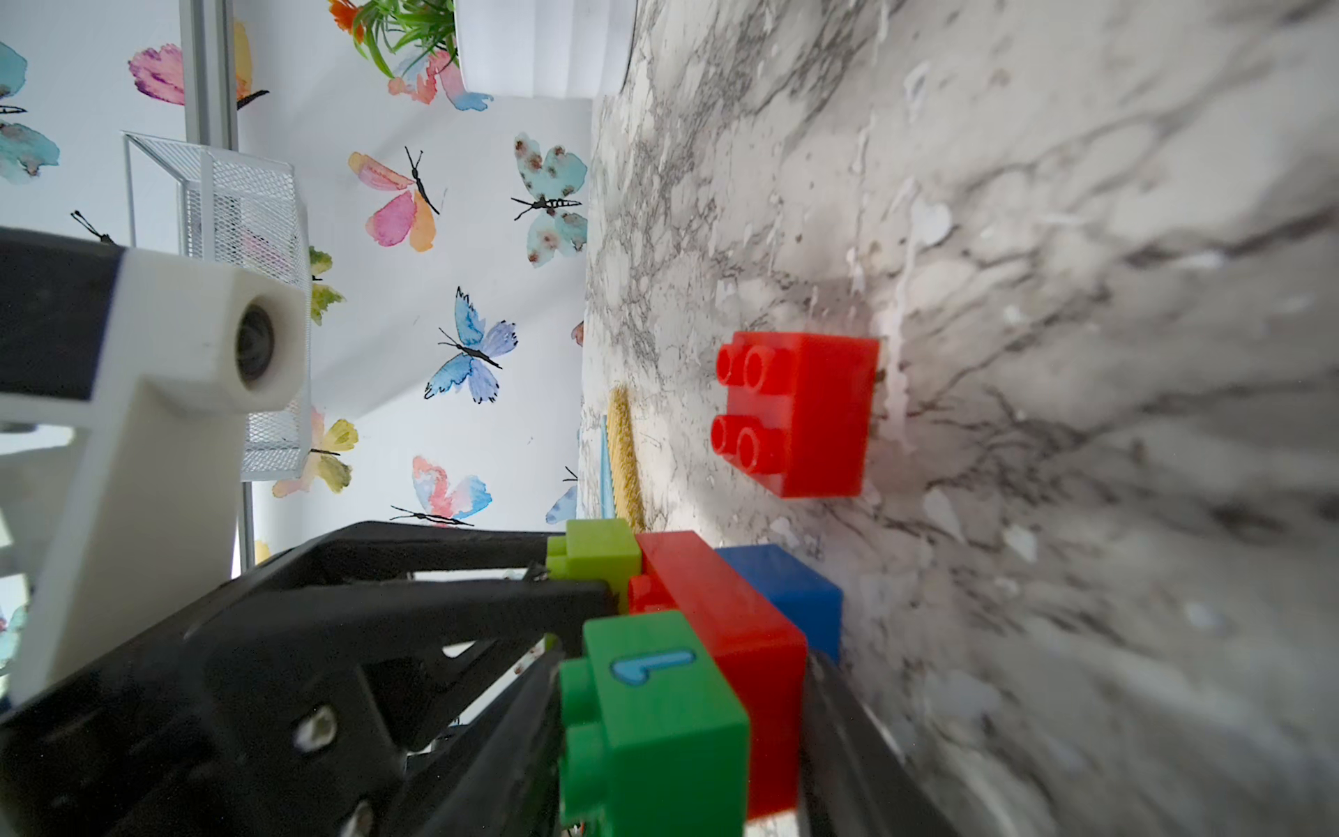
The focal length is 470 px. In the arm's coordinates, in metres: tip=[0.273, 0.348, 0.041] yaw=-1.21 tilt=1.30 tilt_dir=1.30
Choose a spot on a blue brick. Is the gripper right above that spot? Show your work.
Blue brick: pixel (802, 594)
Where the gripper would land: (675, 683)
Offset right in the image: about 0.002 m
Offset up in the image: about 0.015 m
Image right, in the arm's axes = (cos(yaw), sin(yaw)) = (cos(-1.21), sin(-1.21)) = (0.353, -0.936)
Image up, in the arm's axes = (-sin(yaw), cos(yaw)) = (0.936, 0.353)
Move = offset right * image right + offset up * image up = 0.002 * (0.353, -0.936) + 0.015 * (0.936, 0.353) = (0.015, 0.003) m
New position = tip + move = (0.273, 0.348) + (0.015, 0.003) = (0.288, 0.351) m
Length of the move = sqrt(0.015^2 + 0.003^2) = 0.015 m
Lined up (within 0.02 m)? 0.015 < 0.02, so yes
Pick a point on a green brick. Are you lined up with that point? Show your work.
Green brick: pixel (653, 768)
Where the gripper would land: (675, 683)
Offset right in the image: about 0.032 m (as if seen from straight overhead; perspective puts the point's pixel left of the landing spot)
Offset up in the image: about 0.003 m
Image right, in the arm's axes = (cos(yaw), sin(yaw)) = (cos(-1.21), sin(-1.21)) = (0.353, -0.936)
Image up, in the arm's axes = (-sin(yaw), cos(yaw)) = (0.936, 0.353)
Move = offset right * image right + offset up * image up = 0.032 * (0.353, -0.936) + 0.003 * (0.936, 0.353) = (0.014, -0.029) m
New position = tip + move = (0.273, 0.348) + (0.014, -0.029) = (0.287, 0.319) m
Length of the move = sqrt(0.014^2 + (-0.029)^2) = 0.032 m
Lined up (within 0.02 m)? 0.032 >= 0.02, so no
